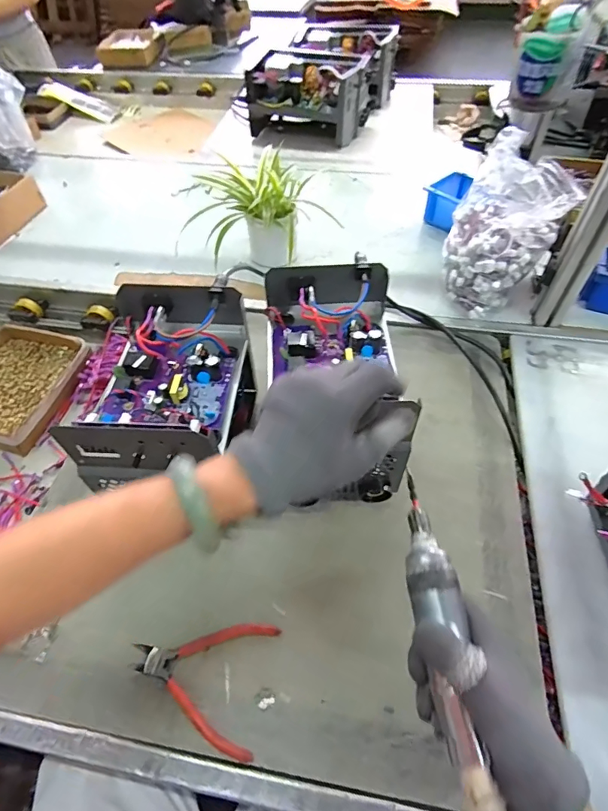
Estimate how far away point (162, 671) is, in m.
0.432
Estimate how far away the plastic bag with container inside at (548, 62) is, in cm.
44.7
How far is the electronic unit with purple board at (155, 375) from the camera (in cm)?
47.9
